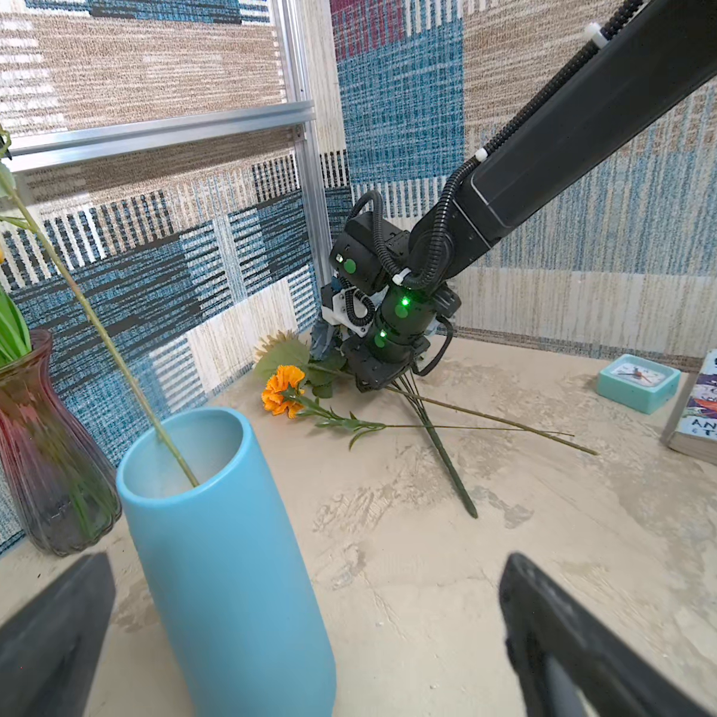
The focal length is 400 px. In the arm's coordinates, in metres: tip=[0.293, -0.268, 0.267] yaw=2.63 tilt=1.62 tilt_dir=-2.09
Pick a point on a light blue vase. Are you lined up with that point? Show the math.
Light blue vase: at (226, 573)
Where the gripper would land if it went straight down: below the image
Offset right in the image ≈ -0.051 m
Offset up in the image ≈ 0.070 m
Image right, in the arm's axes = (cos(yaw), sin(yaw)) = (cos(2.63), sin(2.63)) = (-0.872, 0.490)
Image up, in the arm's axes = (-sin(yaw), cos(yaw)) = (-0.490, -0.872)
Move = offset right × image right + offset up × image up = -0.051 × (-0.872, 0.490) + 0.070 × (-0.490, -0.872) = (0.010, -0.086) m
Target = tip + move = (0.293, -0.268) + (0.010, -0.086) = (0.303, -0.354) m
Length of the move = √(0.010² + (-0.086)²) = 0.087 m
Lined up (within 0.02 m)? 0.087 ≥ 0.02, so no
